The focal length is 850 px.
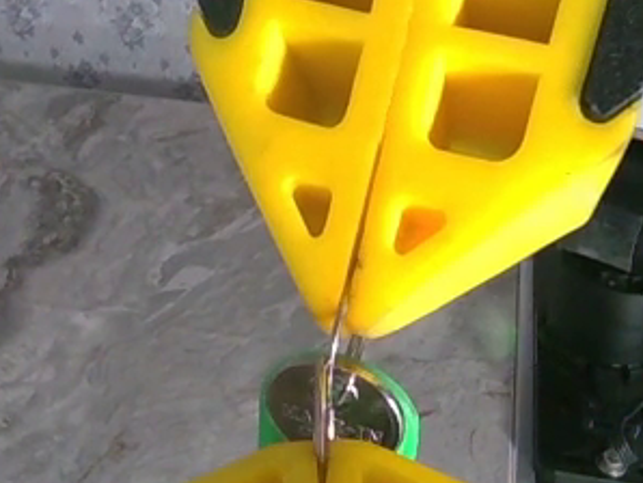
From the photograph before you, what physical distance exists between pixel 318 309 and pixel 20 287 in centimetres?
46.4

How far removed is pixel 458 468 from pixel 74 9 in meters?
0.586

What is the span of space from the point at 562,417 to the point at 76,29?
1.952 feet

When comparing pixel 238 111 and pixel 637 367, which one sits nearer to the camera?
pixel 238 111

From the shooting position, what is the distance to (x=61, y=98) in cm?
72.8

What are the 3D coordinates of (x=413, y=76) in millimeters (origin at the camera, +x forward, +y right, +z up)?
(91, 10, 18)

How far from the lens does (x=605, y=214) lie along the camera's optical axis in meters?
0.386

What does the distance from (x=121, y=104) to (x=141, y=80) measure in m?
0.111

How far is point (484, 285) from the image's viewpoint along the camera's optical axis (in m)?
0.535

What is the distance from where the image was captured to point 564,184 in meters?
0.089

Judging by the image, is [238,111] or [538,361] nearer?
[238,111]

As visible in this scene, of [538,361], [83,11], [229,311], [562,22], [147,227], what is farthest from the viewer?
[83,11]

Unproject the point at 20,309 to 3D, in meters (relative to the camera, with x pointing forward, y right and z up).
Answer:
(0.506, -0.180, -0.040)

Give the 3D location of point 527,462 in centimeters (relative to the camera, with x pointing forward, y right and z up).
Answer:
(42.7, 10.1, -10.8)

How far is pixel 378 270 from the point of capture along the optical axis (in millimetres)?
94

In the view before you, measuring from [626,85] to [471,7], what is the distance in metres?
0.020

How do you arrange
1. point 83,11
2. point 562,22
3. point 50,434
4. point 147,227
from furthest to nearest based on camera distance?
point 83,11
point 147,227
point 50,434
point 562,22

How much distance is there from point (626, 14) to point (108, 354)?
429 millimetres

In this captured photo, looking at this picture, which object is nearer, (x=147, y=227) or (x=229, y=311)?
(x=229, y=311)

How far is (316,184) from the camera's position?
0.095 m

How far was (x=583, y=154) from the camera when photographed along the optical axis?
0.288 feet

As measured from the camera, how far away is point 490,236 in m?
0.091

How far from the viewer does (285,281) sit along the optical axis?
0.534 m
